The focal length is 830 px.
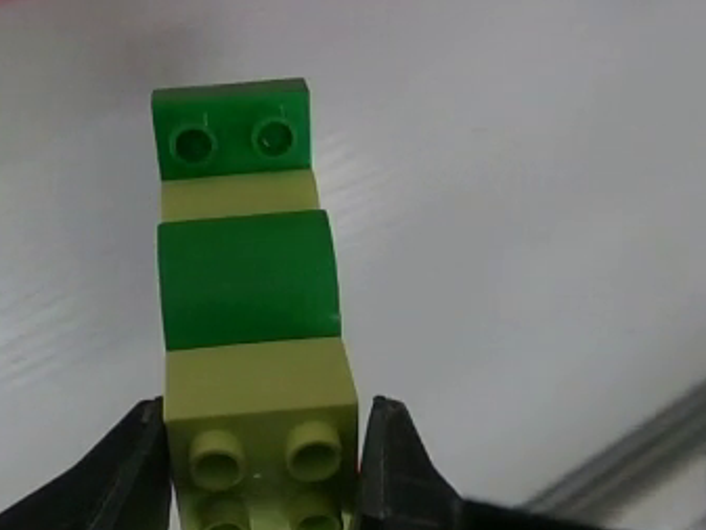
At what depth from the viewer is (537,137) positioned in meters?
0.35

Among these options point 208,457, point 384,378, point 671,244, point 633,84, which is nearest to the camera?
point 208,457

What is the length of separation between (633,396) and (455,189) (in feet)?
0.58

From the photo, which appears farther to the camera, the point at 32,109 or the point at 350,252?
the point at 350,252

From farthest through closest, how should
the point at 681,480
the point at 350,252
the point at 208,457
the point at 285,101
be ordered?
1. the point at 681,480
2. the point at 350,252
3. the point at 285,101
4. the point at 208,457

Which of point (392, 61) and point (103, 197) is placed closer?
point (103, 197)

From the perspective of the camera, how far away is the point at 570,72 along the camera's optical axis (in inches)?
13.56

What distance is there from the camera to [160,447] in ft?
0.40

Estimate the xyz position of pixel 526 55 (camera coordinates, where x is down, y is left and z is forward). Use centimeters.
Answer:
(-7.9, -6.5, 33.1)

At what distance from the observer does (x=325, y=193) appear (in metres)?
0.30

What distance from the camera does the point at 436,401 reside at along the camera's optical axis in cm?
36.4

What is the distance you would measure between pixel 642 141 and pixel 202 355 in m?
0.29

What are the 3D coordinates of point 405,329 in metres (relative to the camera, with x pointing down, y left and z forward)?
(0.027, -0.021, 0.342)

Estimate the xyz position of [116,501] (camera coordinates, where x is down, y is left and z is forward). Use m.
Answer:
(0.028, 0.028, 0.094)

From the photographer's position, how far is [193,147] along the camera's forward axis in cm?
16.6

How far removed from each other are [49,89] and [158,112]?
0.321ft

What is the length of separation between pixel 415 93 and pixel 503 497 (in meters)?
0.21

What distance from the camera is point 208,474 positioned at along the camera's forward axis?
0.13 metres

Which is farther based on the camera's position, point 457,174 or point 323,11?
point 457,174

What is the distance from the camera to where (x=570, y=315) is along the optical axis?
0.39 meters

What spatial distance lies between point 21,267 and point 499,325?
8.18 inches

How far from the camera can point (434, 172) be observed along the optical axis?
32.4 centimetres
